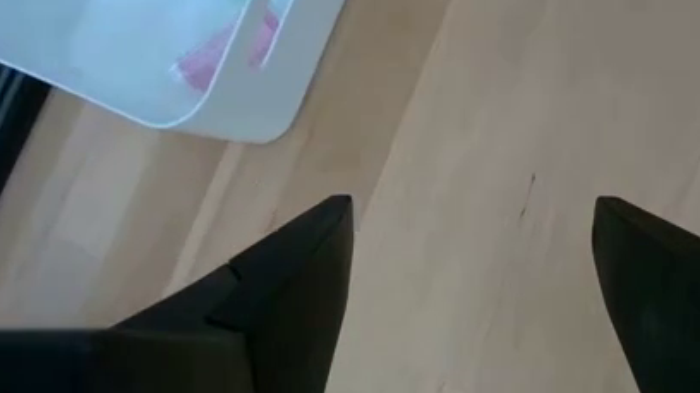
right shift needed to reach the white bin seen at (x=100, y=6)?
No.
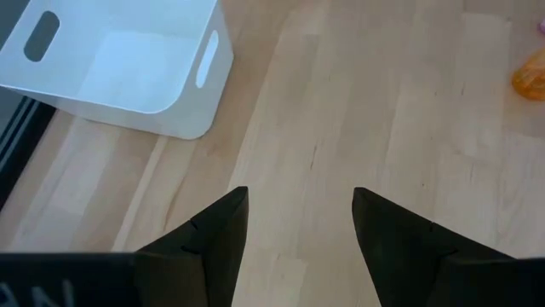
right shift needed to reach the white bin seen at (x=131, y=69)?
No.
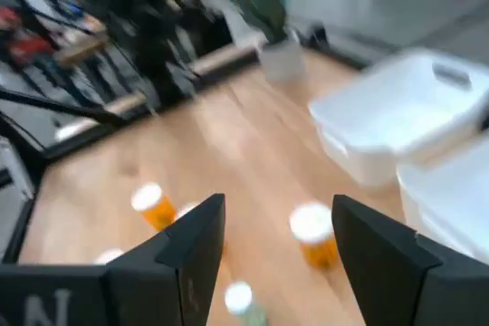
right shift needed to reach the pale greenish bottle?
No.
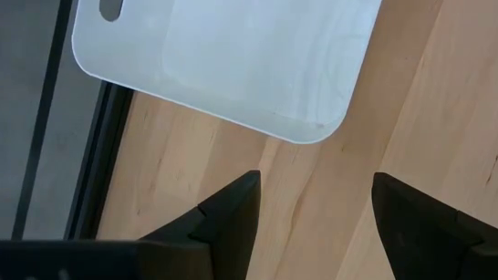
right shift needed to reach the white bin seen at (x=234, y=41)?
No.
